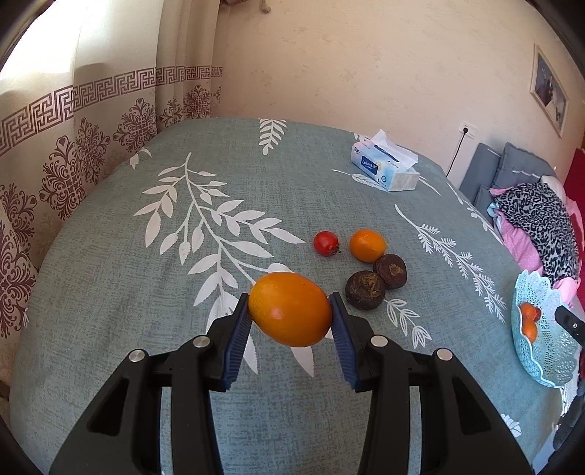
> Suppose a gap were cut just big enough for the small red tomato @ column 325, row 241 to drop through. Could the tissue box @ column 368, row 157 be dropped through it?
no
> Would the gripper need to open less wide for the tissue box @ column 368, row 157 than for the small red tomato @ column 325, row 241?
no
